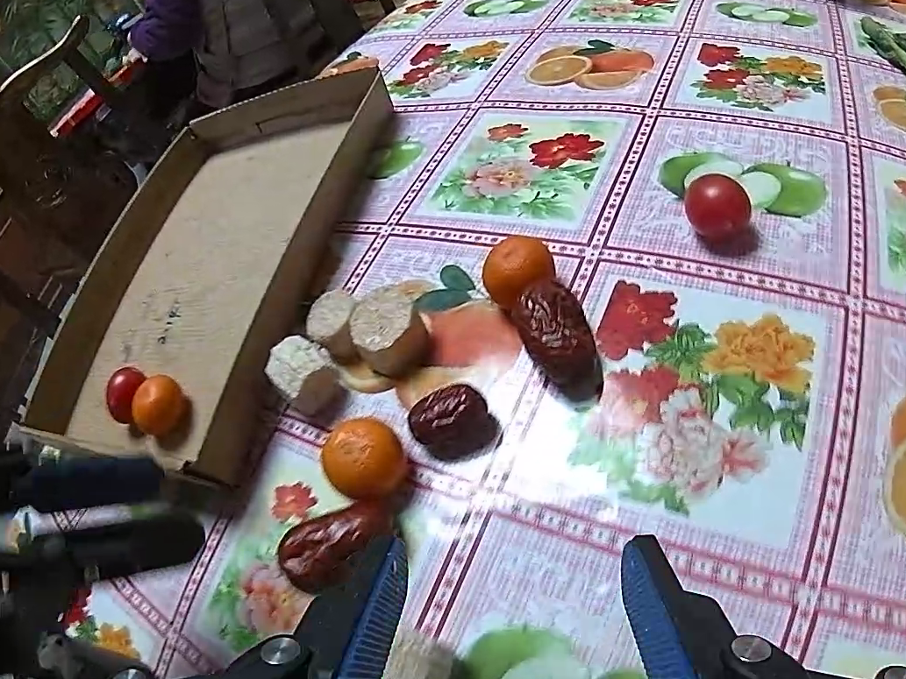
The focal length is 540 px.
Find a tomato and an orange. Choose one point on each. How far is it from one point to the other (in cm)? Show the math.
Tomato: at (124, 384), depth: about 25.3 cm
Orange: at (362, 455), depth: about 19.7 cm
Offset in the image plane: about 17.0 cm
Depth offset = 25.3 - 19.7 = 5.6 cm
Distance = sqrt(offset in the image plane^2 + depth offset^2) = sqrt(17.0^2 + 5.6^2) = 17.9 cm
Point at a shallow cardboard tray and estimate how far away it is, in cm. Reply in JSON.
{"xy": [211, 257], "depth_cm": 32.0}
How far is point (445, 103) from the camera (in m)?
0.345
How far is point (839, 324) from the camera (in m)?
0.192
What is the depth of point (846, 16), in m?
0.303
